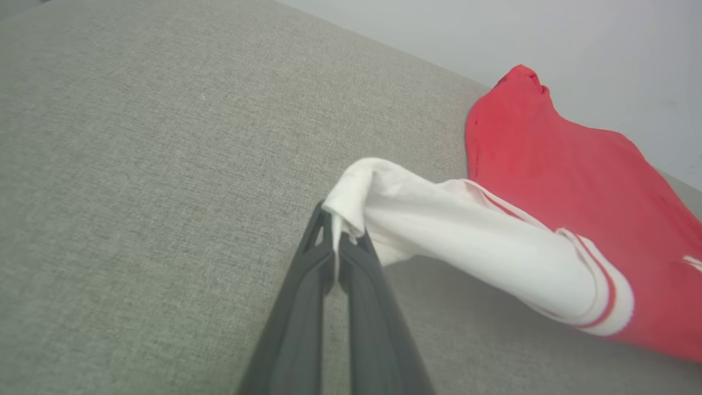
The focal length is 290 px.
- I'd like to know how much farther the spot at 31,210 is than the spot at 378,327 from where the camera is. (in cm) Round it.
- About 7 cm further away.
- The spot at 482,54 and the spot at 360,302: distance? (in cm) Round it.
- Around 60 cm.
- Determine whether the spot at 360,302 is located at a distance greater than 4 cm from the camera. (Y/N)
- Y
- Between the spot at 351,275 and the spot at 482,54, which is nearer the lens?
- The spot at 351,275 is closer.
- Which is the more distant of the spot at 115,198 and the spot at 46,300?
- The spot at 115,198 is further away.
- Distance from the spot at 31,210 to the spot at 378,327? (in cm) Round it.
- Approximately 18 cm.
